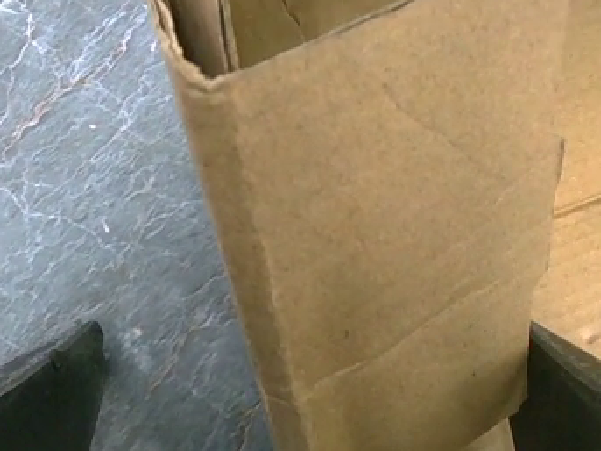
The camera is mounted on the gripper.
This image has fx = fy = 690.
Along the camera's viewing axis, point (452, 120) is 0.077 metres out.
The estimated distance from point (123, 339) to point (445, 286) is 0.088 metres.
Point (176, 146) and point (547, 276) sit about 0.097 metres from each other.
